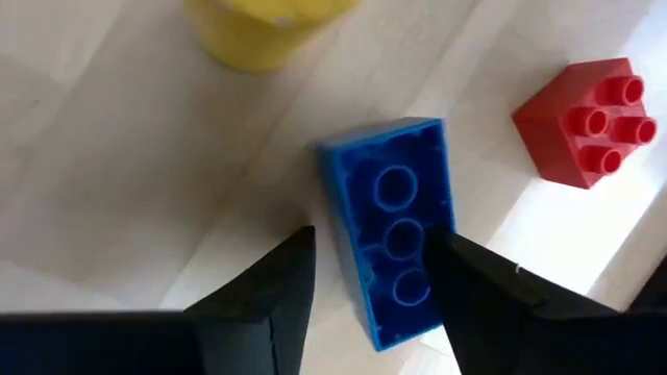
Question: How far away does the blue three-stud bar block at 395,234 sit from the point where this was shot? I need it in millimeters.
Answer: 97 mm

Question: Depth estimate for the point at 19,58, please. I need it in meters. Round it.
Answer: 0.08 m

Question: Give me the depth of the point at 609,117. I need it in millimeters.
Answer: 108 mm

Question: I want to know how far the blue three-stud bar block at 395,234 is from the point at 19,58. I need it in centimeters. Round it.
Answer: 10 cm

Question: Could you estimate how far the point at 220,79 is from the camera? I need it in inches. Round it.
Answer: 4 in

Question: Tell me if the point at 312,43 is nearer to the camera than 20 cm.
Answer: Yes

